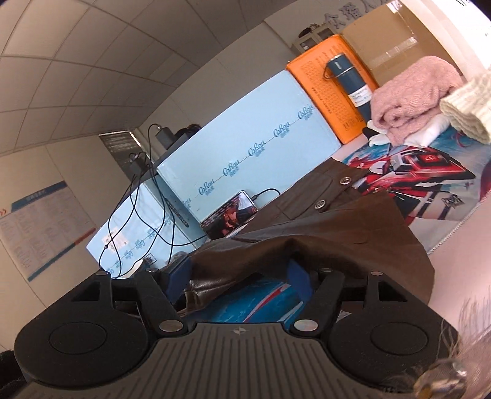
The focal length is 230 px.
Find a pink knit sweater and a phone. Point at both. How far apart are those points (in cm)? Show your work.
Pink knit sweater: at (404, 104), depth ≈ 26.8 cm
Phone: at (236, 212), depth ≈ 62.0 cm
Offset across the image ≈ 32.6 cm
Depth offset = 62.0 - 26.8 = 35.2 cm
Total distance = √(offset across the image² + depth offset²) = √(32.6² + 35.2²) = 48.0 cm
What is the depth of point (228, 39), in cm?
323.9
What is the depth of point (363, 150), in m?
0.452
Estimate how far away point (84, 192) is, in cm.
240.8
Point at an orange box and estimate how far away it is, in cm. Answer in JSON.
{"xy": [326, 93], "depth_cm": 54.7}
